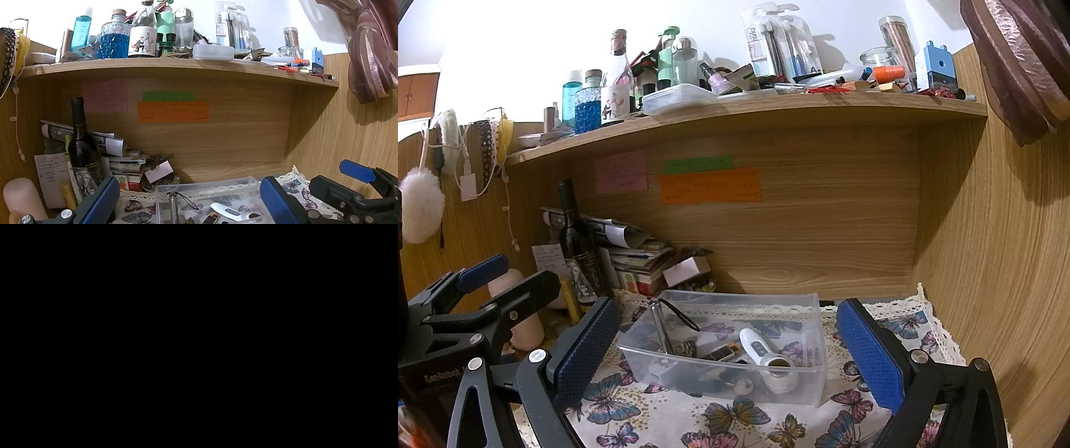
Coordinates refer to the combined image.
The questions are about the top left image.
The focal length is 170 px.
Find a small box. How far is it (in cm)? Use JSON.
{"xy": [159, 172], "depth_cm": 43.8}
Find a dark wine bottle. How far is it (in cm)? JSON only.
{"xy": [83, 145], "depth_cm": 28.6}
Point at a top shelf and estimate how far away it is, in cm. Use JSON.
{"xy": [179, 67], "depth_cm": 25.5}
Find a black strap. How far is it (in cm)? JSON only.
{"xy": [188, 201], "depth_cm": 43.7}
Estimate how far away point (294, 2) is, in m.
0.45
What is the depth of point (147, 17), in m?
0.27
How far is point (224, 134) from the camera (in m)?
0.53
